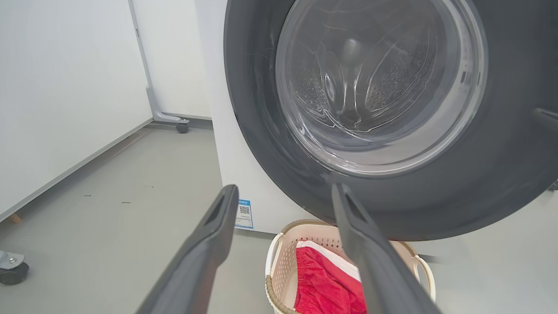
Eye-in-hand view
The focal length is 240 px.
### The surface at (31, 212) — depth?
25 inches from the camera.

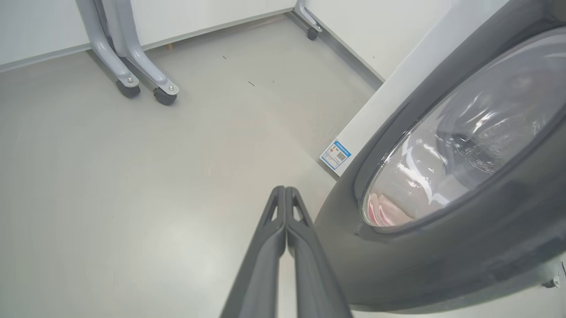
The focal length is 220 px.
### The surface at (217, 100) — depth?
27 inches from the camera.

